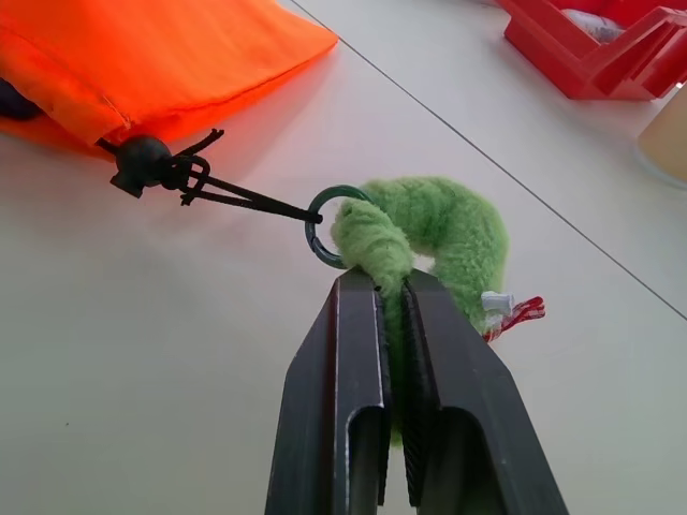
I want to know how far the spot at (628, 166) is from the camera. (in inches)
13.2 inches
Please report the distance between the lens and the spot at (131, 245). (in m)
0.150 metres
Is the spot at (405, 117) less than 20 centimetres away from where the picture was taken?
no
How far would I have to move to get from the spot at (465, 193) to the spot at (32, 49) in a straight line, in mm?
151 millimetres
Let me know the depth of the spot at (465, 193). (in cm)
11.3 centimetres
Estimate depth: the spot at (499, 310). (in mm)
100 millimetres
